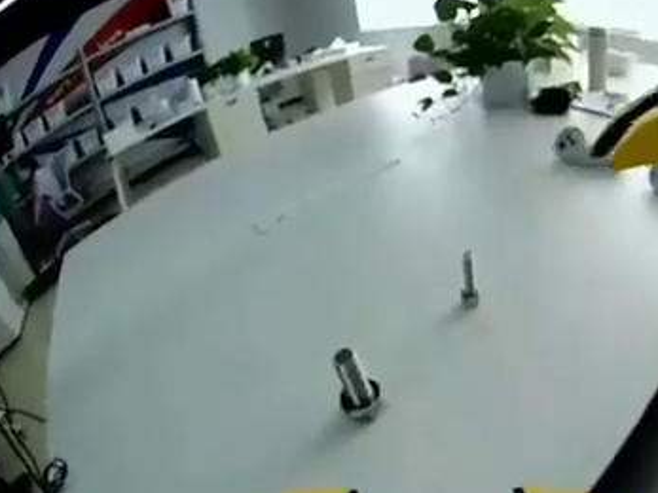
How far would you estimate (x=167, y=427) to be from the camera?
1.192 ft

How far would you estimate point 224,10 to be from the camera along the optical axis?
180.59 inches

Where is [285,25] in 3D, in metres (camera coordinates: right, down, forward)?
(-0.778, -3.079, 5.020)

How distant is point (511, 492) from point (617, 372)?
14.4 centimetres

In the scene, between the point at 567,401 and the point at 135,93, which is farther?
the point at 135,93

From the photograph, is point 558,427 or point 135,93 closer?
point 558,427

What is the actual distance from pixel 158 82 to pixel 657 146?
5.555 m

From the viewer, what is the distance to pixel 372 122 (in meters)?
1.035

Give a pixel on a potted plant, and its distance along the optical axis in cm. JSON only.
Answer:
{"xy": [507, 33], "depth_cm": 80.3}

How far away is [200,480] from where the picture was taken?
301 millimetres

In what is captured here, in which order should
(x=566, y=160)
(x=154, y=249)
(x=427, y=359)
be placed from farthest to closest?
(x=154, y=249) → (x=566, y=160) → (x=427, y=359)

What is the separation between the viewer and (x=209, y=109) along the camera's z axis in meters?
2.791

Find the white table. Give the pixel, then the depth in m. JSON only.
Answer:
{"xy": [270, 249], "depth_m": 0.591}

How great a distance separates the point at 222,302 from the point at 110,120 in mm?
5206

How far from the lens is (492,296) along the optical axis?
38.2cm

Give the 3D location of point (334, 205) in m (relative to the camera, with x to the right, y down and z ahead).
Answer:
(0.008, -0.066, 0.653)

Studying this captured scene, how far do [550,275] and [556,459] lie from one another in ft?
0.712

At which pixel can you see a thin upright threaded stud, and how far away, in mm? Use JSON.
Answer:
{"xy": [469, 279], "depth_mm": 382}

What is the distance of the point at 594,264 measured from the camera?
376 mm

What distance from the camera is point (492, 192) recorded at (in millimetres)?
564
